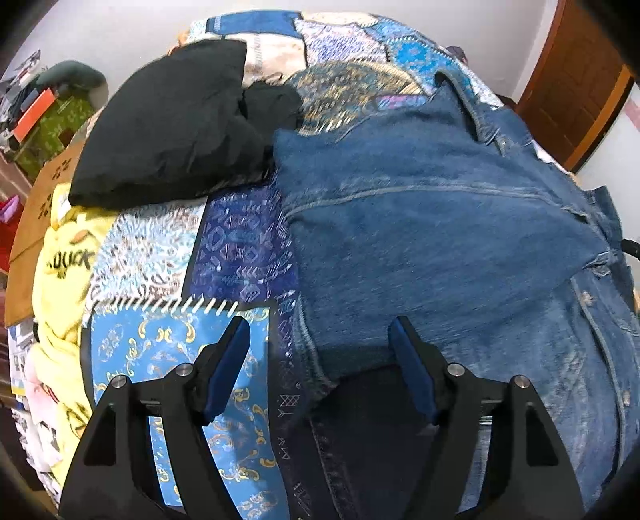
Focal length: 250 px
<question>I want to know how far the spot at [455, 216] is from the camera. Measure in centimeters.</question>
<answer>Maybe 15.2cm.</answer>
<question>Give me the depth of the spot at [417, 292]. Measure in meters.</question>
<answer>It's 0.125m away.</answer>
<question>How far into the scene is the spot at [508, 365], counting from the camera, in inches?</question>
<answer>About 3.7in from the camera.</answer>
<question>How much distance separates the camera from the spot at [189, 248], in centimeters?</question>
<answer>Roughly 21.0cm.</answer>
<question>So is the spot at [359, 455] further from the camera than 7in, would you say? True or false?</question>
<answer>false</answer>
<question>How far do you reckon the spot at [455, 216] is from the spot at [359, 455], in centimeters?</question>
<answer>The distance is about 16.6cm.</answer>
